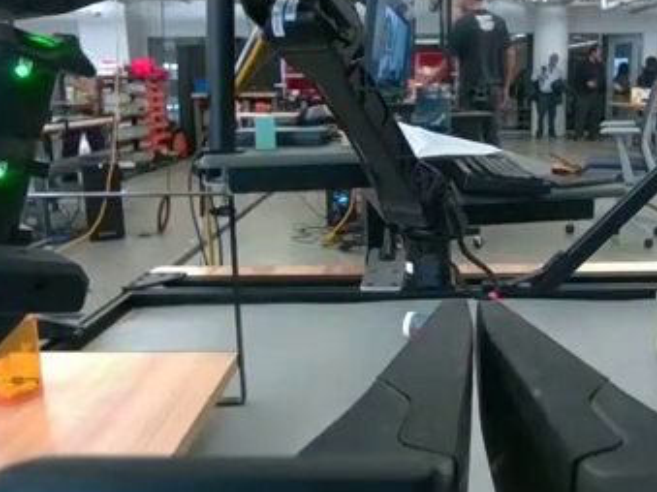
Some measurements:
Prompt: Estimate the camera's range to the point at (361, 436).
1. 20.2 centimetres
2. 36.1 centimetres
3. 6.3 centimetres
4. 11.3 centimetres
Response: 3.

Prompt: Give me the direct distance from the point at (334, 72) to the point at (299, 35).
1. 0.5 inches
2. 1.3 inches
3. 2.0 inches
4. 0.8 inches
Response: 3.

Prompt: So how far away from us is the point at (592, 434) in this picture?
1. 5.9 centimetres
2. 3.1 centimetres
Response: 1.

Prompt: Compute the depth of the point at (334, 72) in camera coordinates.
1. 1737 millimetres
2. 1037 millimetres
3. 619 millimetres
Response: 3.

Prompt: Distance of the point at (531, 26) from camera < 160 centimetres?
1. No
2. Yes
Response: 1.

